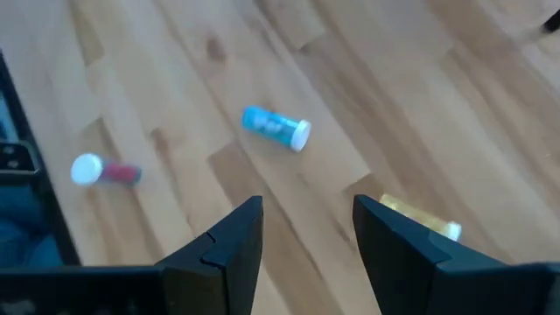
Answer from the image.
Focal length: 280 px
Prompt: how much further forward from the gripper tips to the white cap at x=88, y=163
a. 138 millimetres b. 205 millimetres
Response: a

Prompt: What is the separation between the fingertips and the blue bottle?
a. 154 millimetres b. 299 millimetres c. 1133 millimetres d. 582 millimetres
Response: a

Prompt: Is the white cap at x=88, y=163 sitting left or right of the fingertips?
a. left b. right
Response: a

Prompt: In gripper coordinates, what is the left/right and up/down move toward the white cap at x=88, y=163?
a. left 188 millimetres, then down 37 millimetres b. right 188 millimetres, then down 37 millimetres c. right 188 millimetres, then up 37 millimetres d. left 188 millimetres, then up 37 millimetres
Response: a

